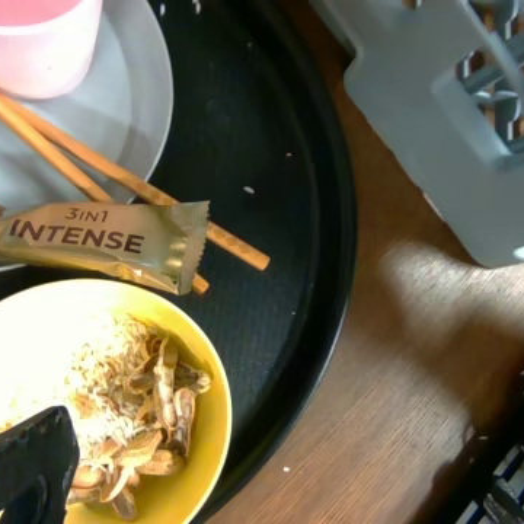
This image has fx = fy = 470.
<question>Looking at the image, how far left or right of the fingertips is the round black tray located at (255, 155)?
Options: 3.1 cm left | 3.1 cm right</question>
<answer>3.1 cm left</answer>
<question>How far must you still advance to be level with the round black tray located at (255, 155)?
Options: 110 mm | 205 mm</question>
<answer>205 mm</answer>
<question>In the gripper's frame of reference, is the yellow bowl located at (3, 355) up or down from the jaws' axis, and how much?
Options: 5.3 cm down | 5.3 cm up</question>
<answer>5.3 cm down</answer>
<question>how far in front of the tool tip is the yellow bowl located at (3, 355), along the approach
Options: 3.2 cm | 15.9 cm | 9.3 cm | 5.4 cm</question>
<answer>9.3 cm</answer>
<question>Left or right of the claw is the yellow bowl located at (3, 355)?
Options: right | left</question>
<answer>left</answer>
